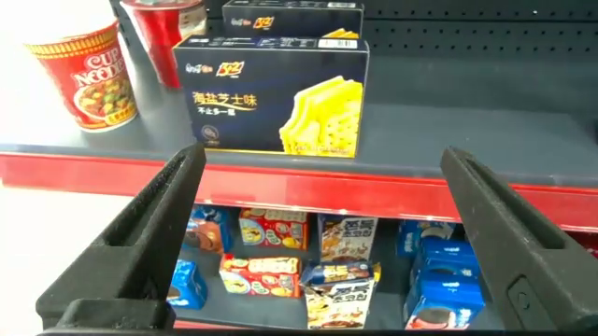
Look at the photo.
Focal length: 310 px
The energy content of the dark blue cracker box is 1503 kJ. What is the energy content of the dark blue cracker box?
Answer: The dark blue cracker box has an energy content of 1503 kJ.
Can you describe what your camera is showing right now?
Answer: My two dark gripper fingers are in front of store-style grey shelves with a red front edge, holding cups and boxes of packaged food.
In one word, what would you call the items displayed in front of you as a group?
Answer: Groceries
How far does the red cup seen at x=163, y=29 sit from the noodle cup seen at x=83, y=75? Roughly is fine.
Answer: approx. 13 cm
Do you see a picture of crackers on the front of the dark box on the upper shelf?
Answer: Yes, yellow crackers.
